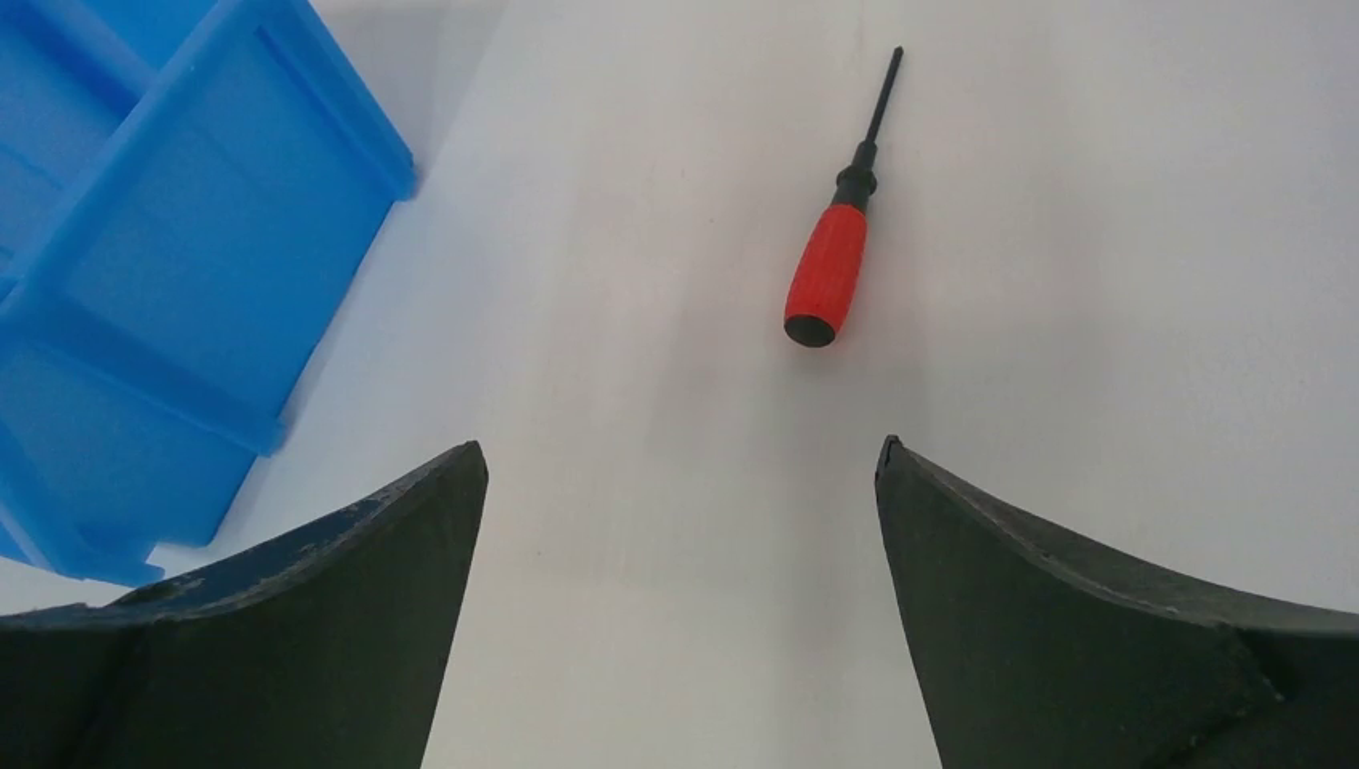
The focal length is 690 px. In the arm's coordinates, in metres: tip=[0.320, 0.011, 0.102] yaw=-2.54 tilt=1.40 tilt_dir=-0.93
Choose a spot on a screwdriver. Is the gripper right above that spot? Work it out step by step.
Screwdriver: at (832, 257)
Where the gripper would land: (736, 567)
Offset right in the image ~ 0.042 m
Offset up in the image ~ 0.106 m
Image right, in the arm's axes = (cos(yaw), sin(yaw)) = (cos(-2.54), sin(-2.54)) = (-0.824, -0.566)
Image up, in the arm's axes = (-sin(yaw), cos(yaw)) = (0.566, -0.824)
Move = offset right * image right + offset up * image up = 0.042 * (-0.824, -0.566) + 0.106 * (0.566, -0.824) = (0.025, -0.111) m
New position = tip + move = (0.320, 0.011) + (0.025, -0.111) = (0.345, -0.100) m
Distance to move = sqrt(0.025**2 + (-0.111)**2) = 0.114 m
Lined up (within 0.02 m)? 0.114 >= 0.02, so no
